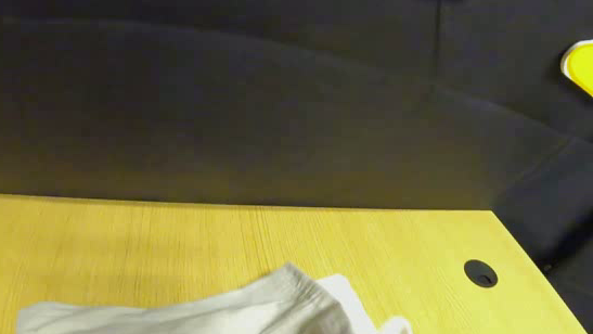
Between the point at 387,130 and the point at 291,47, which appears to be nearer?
the point at 291,47

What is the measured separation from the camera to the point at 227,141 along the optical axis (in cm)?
28.7

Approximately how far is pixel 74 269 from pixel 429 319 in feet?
1.15

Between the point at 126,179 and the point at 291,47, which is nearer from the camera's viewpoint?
the point at 291,47

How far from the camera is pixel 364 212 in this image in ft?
1.35

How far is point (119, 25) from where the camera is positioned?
0.19 m

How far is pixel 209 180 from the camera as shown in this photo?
1.065 feet

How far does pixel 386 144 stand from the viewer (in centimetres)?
32.0

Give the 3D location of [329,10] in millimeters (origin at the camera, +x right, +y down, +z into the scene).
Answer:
(16, -118, 208)

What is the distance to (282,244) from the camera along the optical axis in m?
0.34

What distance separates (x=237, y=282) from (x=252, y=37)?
0.23 m

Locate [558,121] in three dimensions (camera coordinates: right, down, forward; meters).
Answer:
(0.298, -0.070, 0.317)

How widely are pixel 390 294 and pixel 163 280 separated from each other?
22.1cm

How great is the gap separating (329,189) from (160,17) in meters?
0.25

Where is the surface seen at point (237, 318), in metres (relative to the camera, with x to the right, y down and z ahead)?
(-0.050, 0.130, 0.244)

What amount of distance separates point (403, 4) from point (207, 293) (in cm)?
29.6

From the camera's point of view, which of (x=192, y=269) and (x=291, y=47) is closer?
(x=291, y=47)

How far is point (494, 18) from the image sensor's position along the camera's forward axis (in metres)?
0.22

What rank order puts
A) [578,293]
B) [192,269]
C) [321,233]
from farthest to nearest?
[578,293]
[321,233]
[192,269]

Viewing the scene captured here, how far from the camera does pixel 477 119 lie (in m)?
0.31

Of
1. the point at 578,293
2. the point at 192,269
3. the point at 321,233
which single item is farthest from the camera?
the point at 578,293

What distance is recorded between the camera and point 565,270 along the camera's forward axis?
1.751 ft

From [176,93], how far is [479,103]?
0.26 metres
